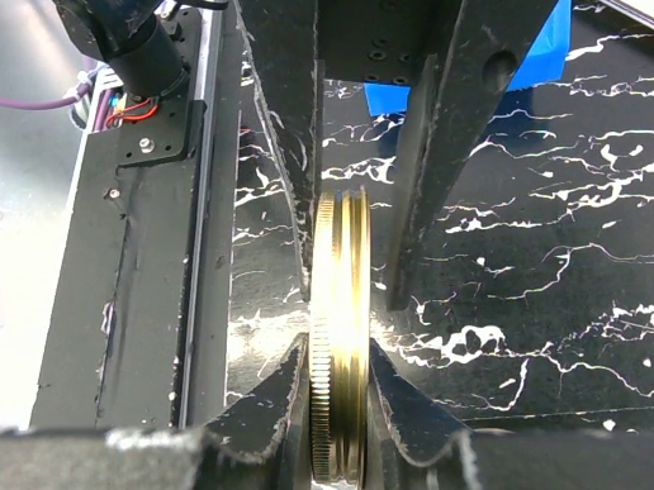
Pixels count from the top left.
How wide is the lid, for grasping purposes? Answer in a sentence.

To grasp the lid, the gripper must open about 0.013 m.

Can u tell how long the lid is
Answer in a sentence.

The actual length of the lid is close to 0.075 m.

